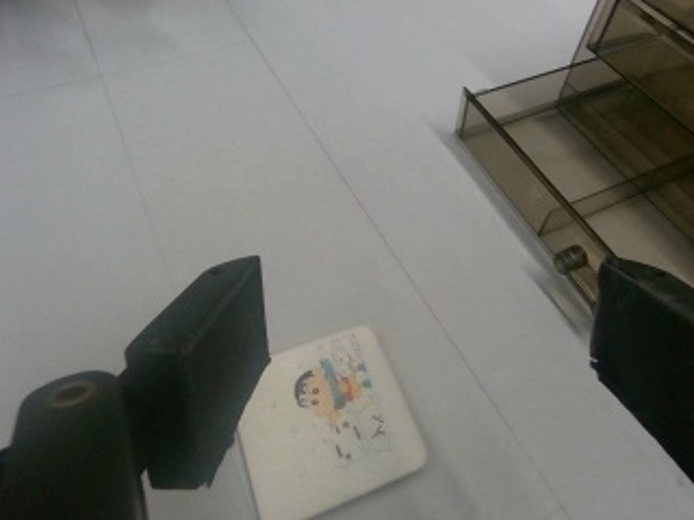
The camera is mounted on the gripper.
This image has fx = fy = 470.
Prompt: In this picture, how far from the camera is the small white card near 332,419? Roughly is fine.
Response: 16 centimetres

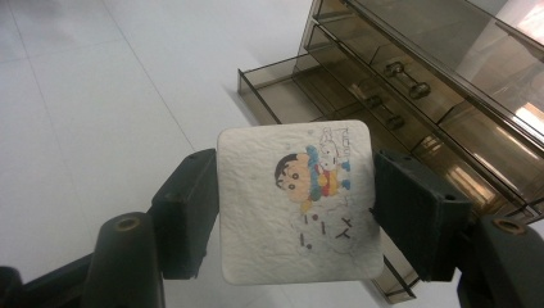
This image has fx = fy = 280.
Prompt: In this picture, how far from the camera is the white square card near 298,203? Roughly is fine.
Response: 9 centimetres

